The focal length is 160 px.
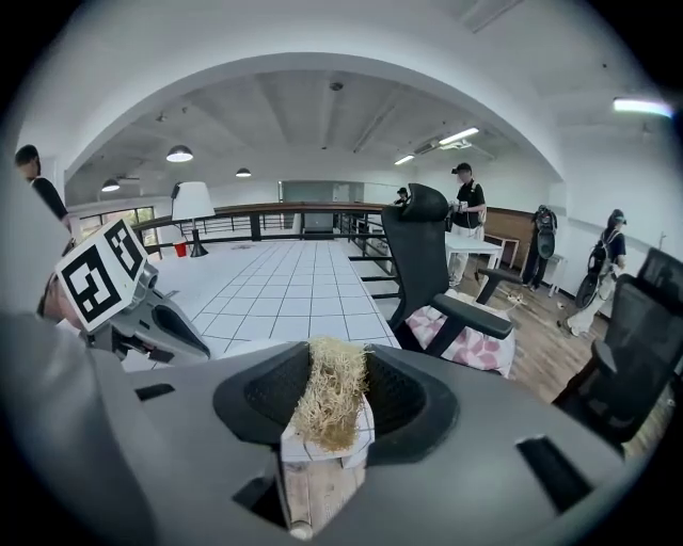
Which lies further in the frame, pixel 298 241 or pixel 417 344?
pixel 298 241

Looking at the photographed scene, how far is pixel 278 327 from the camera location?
0.278 m

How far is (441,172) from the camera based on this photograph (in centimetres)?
440.2

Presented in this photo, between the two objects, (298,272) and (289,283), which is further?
(298,272)

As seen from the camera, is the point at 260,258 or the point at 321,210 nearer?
the point at 260,258

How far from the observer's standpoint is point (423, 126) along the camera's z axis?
10.088 feet

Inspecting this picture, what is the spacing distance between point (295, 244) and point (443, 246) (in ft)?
2.846

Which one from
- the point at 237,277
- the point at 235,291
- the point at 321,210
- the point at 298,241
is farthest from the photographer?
the point at 321,210

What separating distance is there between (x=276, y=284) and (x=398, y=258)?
19.33 inches

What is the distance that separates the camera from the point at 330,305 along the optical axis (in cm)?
35.1

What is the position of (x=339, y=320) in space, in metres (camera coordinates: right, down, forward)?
(0.003, 0.102, 0.304)

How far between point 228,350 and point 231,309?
0.125 meters

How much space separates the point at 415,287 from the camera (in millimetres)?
703

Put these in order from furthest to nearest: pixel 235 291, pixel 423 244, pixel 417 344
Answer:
pixel 423 244 → pixel 417 344 → pixel 235 291

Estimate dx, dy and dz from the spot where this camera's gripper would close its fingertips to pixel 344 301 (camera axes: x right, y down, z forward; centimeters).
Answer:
(2.1, 2.4, 26.0)

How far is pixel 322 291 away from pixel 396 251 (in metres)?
0.403

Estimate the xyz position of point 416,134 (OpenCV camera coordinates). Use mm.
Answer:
(2258, -3830, 3587)

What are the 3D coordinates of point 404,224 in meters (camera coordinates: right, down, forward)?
(0.310, -0.202, 0.703)

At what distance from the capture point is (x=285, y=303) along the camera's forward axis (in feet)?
1.160

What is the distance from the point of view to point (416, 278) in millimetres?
708

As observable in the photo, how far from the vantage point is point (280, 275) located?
495 millimetres

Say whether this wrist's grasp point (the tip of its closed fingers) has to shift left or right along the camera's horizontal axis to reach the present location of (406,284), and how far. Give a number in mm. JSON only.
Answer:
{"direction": "right", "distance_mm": 302}

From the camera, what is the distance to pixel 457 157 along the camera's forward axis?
3.711 meters

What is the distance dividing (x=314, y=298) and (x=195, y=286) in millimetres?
379

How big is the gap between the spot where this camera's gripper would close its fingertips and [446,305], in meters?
0.441

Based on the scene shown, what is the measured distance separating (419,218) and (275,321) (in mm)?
757

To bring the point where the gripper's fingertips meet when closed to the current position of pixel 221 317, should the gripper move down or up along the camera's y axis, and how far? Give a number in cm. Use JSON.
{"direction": "down", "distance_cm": 5.1}
